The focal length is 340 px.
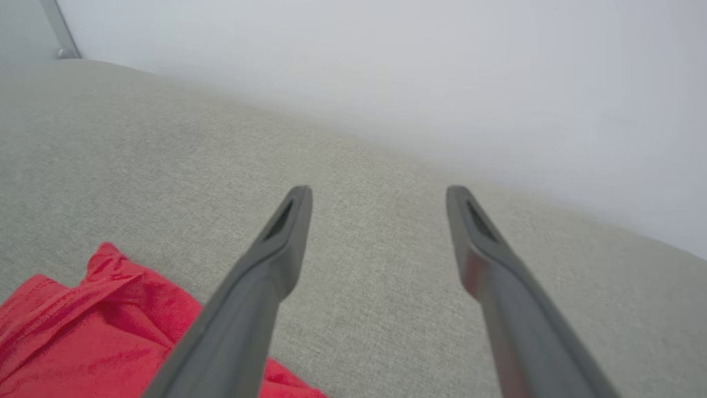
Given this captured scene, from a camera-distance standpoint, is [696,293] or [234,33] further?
[234,33]

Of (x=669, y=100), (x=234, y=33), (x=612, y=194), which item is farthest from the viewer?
(x=234, y=33)

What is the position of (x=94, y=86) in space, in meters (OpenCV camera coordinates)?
(-0.388, -0.169, 0.507)

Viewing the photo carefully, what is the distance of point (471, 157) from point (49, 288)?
55.1cm

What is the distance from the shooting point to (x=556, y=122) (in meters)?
0.483

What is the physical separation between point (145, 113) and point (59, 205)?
0.575 ft

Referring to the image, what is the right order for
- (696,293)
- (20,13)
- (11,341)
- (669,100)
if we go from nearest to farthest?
1. (11,341)
2. (696,293)
3. (669,100)
4. (20,13)

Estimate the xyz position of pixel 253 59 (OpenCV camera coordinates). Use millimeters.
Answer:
(-190, -267, 641)

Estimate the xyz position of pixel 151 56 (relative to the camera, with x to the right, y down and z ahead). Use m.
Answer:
(-0.460, -0.324, 0.766)

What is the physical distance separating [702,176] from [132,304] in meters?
0.688

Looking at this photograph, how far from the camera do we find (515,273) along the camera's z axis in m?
0.074

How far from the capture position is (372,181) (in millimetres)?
395

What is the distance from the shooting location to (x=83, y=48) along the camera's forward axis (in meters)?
0.866

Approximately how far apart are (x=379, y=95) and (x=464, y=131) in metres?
0.159

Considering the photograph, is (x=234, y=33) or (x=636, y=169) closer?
(x=636, y=169)

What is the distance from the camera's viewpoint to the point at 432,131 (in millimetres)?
578

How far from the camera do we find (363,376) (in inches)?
9.47

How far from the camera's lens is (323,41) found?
1.831 feet

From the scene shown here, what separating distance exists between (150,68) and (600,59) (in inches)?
35.26

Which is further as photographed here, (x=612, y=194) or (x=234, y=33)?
(x=234, y=33)

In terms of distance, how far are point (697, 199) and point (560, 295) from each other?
374 mm

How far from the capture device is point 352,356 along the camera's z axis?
0.819 feet

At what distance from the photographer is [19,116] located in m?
0.428
